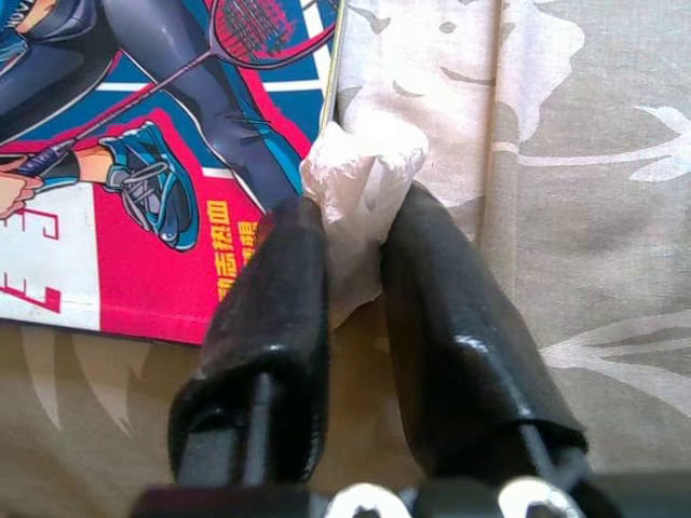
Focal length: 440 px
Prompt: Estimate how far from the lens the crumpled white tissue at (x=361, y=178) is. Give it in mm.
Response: 101mm

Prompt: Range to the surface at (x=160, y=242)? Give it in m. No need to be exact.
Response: 0.12m

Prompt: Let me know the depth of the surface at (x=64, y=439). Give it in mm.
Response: 129mm

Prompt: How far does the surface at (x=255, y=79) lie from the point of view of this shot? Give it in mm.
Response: 123mm

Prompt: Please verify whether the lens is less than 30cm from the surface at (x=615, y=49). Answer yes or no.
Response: yes

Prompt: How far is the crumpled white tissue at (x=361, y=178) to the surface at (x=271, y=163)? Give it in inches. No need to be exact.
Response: 1in

